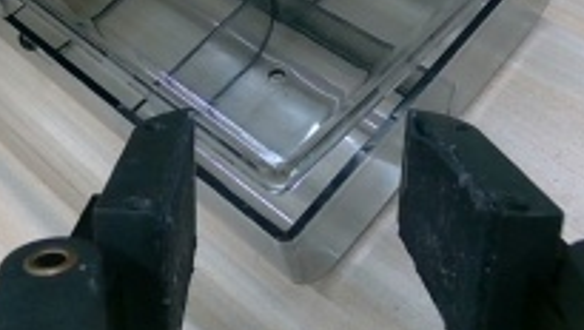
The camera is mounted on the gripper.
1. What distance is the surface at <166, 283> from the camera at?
about 7.4 centimeters
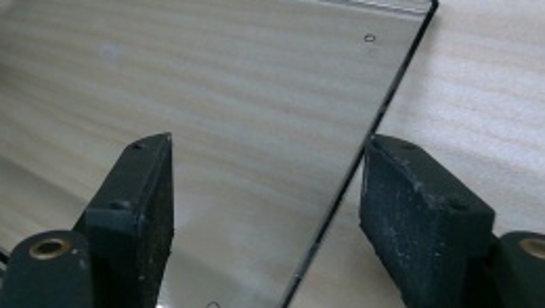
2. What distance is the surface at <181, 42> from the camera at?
about 16.8 centimeters
